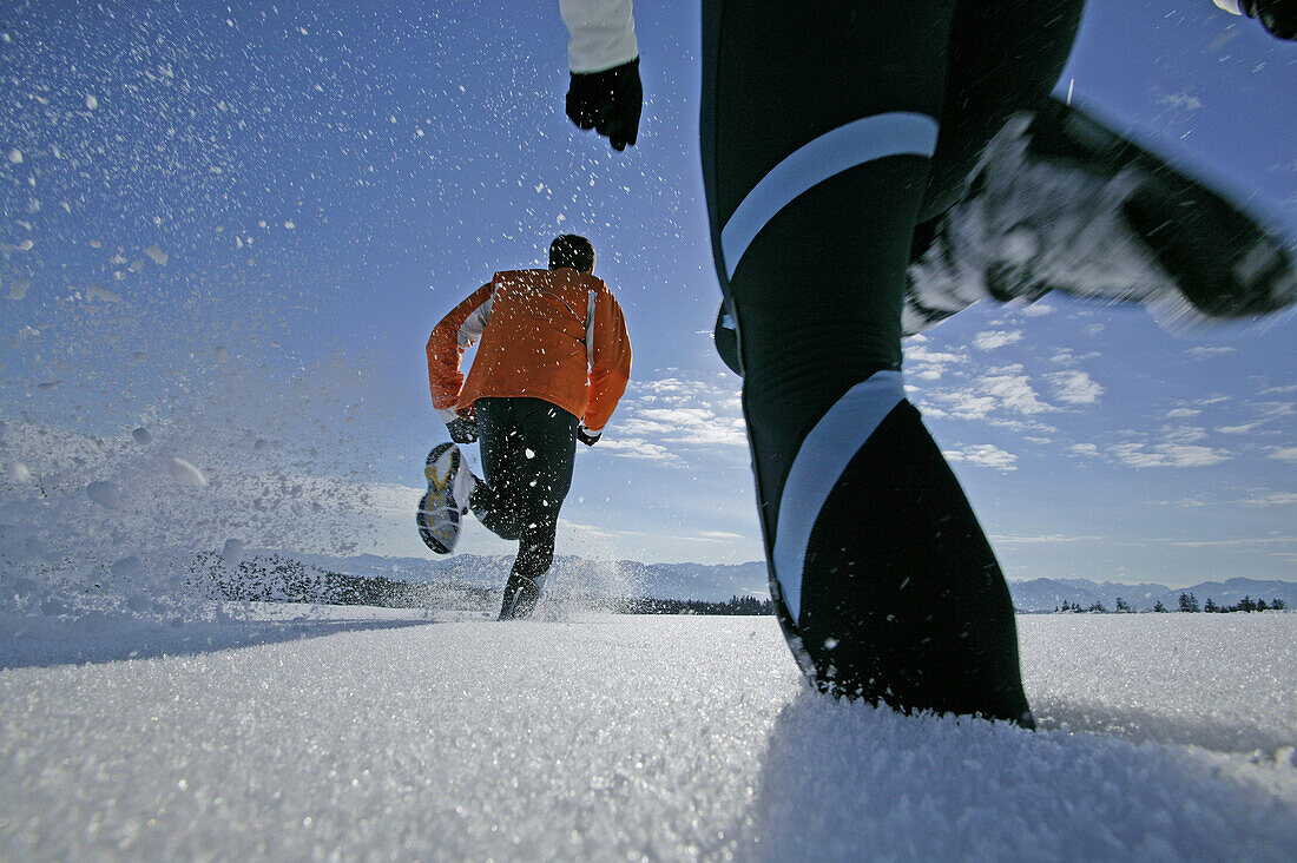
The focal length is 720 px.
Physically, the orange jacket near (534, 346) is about 2.4 feet in length.
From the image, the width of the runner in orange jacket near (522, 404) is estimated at 2.1 feet.
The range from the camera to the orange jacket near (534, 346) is 8.3 feet.
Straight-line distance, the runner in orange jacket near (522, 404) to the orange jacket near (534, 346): 0.7 feet.
